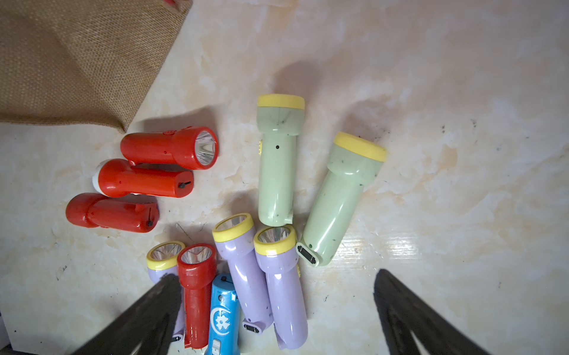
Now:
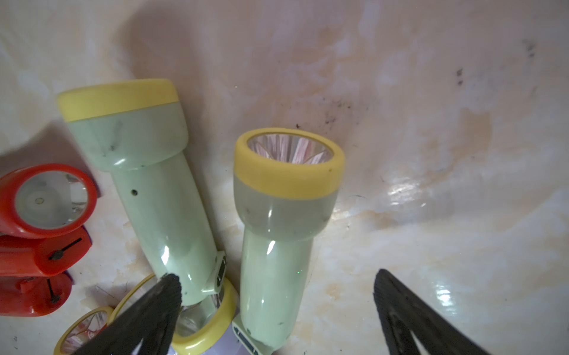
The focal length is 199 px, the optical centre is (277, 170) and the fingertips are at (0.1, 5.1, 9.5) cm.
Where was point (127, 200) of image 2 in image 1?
[270, 151]
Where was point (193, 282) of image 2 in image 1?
[282, 212]
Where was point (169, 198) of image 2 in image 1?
[289, 156]
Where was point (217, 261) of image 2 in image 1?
[292, 207]
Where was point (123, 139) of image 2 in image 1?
[288, 119]
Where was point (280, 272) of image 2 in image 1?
[347, 203]
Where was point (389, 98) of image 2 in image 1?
[409, 131]
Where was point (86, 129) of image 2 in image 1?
[276, 111]
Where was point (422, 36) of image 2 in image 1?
[428, 107]
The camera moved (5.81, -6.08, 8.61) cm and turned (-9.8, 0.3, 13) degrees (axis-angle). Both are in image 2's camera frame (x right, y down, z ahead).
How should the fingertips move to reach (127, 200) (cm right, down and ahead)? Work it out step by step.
Same point in image 1: (270, 151)
Lens distortion: small
With the camera's turn undone = (270, 151) rotated by (9.8, -0.3, -13) degrees = (261, 118)
Parallax in x = 261 − 127 = 134 px
Pixels from centre = 261 − 277 = -16 px
Depth = (focal length × move right − pixels from centre × move ahead) ÷ parallax = (199 × 5.81 − (-16) × 8.61) ÷ 134 = (1156.19 − (-137.76)) ÷ 134 = 1293.95 ÷ 134 = 9.7 cm
Right of the camera ≈ -7.3 cm
Down from the camera ≈ 1.3 cm
From the fingertips = (right, down, depth) − fingertips = (-7.3, 1.3, 9.7) − (0.1, 5.1, 9.5) = (-7.4, -3.8, 0.2) cm
Between the fingers? no
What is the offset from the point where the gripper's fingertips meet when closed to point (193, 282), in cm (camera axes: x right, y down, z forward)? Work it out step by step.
Same point in image 1: (282, 212)
Lens distortion: small
With the camera's turn undone = (282, 212) rotated by (9.8, -0.3, -13) degrees = (286, 176)
Parallax in y = 176 − 282 = -106 px
Pixels from centre = 176 − 170 = 6 px
Depth = (focal length × move down − pixels from centre × move ahead) ÷ parallax = (199 × (-6.08) − 6 × 8.61) ÷ (-106) = (-1209.92 − 51.66) ÷ (-106) = -1261.58 ÷ (-106) = 11.9 cm
Right of the camera ≈ -5.0 cm
Down from the camera ≈ 6.3 cm
From the fingertips = (right, down, depth) − fingertips = (-5.0, 6.3, 11.9) − (0.1, 5.1, 9.5) = (-5.1, 1.2, 2.4) cm
Between the fingers? no
